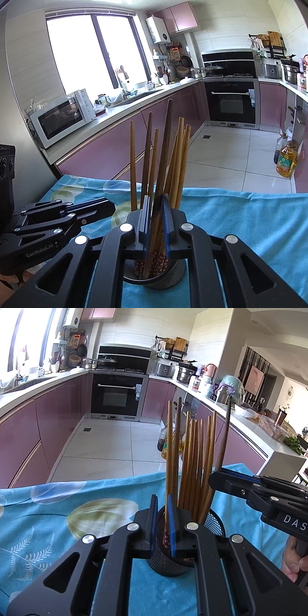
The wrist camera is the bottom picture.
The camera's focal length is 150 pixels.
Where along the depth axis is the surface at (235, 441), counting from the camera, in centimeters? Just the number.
76.4
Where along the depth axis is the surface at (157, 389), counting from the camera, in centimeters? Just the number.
204.3
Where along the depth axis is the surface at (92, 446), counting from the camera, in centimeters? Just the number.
160.3
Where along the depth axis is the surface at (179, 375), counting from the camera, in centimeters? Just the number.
179.0
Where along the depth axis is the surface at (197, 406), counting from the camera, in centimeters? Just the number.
130.5
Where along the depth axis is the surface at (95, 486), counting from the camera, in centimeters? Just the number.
27.1
